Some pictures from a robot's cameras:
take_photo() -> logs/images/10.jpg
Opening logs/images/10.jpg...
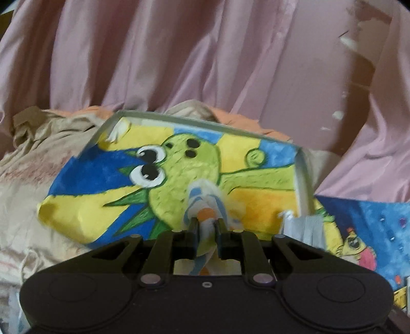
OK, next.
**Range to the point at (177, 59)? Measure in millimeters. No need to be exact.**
332 mm

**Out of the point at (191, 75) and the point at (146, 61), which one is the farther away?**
the point at (191, 75)

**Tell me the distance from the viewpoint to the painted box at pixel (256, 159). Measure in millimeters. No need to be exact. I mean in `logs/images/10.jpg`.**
322 mm

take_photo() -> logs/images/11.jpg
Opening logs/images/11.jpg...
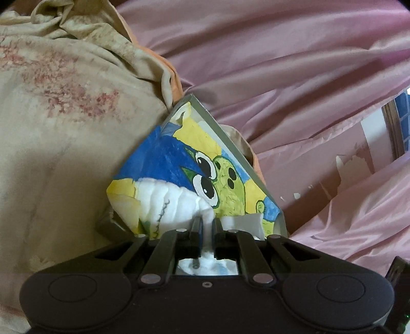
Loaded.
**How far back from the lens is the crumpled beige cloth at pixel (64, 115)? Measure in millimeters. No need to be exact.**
136 mm

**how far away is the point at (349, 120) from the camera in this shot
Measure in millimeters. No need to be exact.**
382 mm

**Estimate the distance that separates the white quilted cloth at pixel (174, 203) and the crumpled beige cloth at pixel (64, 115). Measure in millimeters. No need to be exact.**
134 mm

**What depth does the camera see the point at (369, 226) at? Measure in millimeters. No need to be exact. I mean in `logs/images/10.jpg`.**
251 mm

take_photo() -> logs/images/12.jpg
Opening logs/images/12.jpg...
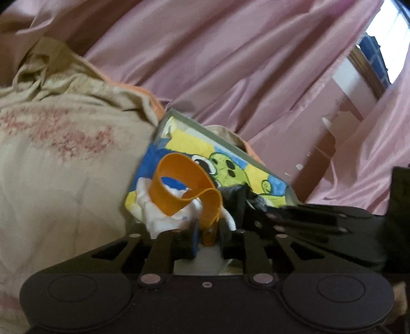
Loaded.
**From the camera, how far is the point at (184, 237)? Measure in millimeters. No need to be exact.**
100 mm

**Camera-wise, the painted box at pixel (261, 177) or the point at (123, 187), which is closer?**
the point at (123, 187)

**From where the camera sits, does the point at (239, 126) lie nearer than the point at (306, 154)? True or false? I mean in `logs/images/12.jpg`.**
true

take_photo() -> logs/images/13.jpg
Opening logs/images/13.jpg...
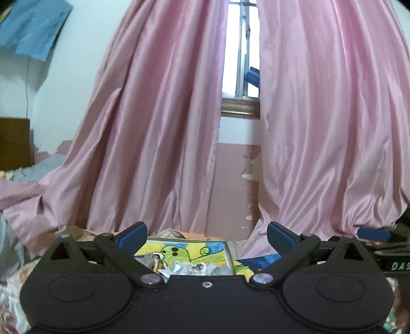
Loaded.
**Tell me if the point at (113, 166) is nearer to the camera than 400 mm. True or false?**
false

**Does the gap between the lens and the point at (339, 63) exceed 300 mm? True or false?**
true

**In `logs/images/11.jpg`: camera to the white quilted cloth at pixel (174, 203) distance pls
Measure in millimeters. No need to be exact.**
132 mm

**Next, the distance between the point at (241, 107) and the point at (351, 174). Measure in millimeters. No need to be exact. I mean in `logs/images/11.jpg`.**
485 mm

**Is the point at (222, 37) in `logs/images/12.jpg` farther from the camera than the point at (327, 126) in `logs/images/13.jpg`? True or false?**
false

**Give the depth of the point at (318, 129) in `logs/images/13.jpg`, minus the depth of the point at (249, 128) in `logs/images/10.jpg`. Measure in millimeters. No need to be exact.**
351 mm

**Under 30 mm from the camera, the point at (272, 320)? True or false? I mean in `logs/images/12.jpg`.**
false

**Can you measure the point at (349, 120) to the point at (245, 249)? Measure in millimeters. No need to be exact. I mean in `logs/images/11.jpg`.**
497 mm

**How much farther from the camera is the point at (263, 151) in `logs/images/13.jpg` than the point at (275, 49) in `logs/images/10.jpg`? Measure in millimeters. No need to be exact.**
400 mm

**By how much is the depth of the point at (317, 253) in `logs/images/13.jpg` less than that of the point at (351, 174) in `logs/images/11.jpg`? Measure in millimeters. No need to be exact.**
463 mm

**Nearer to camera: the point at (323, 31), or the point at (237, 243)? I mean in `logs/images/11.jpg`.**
the point at (237, 243)

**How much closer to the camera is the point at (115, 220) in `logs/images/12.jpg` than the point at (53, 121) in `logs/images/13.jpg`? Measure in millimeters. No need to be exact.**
797 mm

